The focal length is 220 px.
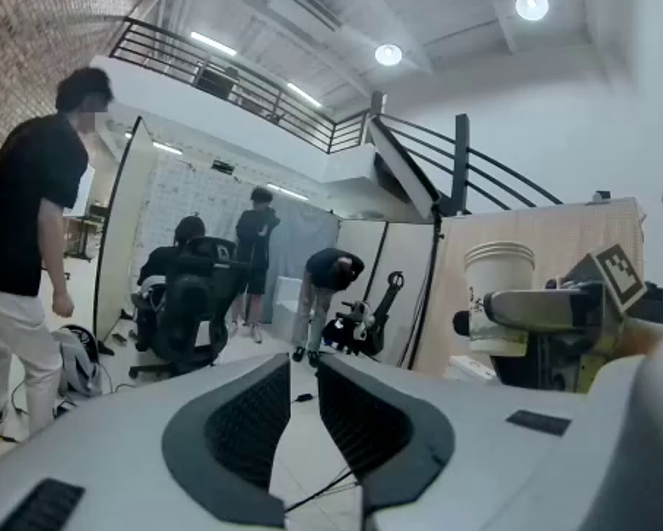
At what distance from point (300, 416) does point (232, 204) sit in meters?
2.16

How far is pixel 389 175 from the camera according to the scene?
3390 mm

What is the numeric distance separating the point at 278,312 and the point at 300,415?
1400 millimetres

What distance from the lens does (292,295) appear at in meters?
2.80

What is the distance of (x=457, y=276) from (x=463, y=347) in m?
0.64

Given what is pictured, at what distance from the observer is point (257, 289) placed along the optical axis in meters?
2.26

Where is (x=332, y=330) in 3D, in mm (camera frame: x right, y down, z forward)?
(11, 605, 2026)

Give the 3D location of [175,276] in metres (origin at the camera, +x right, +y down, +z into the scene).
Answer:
(-0.818, 0.074, 1.007)

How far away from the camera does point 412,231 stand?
100.75 inches

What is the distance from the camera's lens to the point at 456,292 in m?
1.91

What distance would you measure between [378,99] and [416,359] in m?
3.95

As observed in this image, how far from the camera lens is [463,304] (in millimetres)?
1840

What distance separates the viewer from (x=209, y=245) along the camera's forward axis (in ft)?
3.39

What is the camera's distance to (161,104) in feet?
6.06

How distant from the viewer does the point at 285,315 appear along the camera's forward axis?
252.7 centimetres

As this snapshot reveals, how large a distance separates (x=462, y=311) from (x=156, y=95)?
13.639ft

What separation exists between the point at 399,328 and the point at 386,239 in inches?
44.19

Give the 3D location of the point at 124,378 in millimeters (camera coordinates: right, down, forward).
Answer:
(-1312, 786, 1015)
